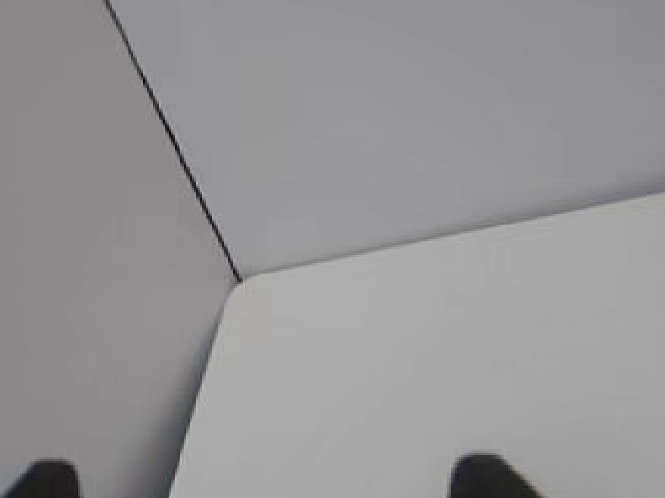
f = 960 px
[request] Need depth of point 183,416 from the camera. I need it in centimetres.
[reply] 71.0cm
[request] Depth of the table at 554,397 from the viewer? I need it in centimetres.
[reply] 59.6cm
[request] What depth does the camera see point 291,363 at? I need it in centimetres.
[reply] 70.1cm
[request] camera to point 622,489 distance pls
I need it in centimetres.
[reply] 52.7cm
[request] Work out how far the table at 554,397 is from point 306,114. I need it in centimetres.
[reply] 27.0cm
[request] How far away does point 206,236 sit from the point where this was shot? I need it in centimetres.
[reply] 77.3cm
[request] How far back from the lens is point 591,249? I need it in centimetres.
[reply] 70.4cm
